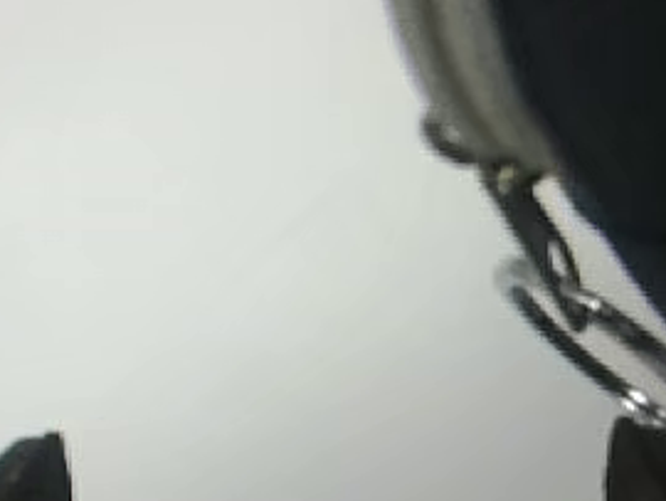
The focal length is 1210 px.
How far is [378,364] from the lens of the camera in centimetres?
22.1

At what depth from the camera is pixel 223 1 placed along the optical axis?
0.974 feet

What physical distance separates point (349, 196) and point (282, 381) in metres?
0.041

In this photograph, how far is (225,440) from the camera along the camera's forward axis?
227mm

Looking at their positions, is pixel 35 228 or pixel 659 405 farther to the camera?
pixel 35 228

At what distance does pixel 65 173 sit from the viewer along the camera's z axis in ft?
0.949

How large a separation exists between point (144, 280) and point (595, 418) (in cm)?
10.6

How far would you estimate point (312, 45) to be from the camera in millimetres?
274

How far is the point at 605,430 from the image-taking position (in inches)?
7.64

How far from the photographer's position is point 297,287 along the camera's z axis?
0.239 meters

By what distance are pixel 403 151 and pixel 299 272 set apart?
0.107ft

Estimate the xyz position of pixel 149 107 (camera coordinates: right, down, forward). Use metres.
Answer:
(-0.044, -0.034, 0.288)

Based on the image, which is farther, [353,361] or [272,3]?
[272,3]

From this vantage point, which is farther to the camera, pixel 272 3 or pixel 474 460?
pixel 272 3

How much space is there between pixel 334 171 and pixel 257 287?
1.16 inches

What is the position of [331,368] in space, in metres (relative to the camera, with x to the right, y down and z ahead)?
(0.000, 0.022, 0.225)

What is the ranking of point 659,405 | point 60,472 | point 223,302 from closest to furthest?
point 60,472 < point 659,405 < point 223,302

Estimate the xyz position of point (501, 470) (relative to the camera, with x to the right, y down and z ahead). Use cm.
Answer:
(2.8, 3.6, 19.9)

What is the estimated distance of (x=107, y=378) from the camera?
0.816 ft

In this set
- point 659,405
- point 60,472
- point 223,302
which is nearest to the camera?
point 60,472

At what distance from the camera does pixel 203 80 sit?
285 millimetres

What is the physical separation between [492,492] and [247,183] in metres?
0.094
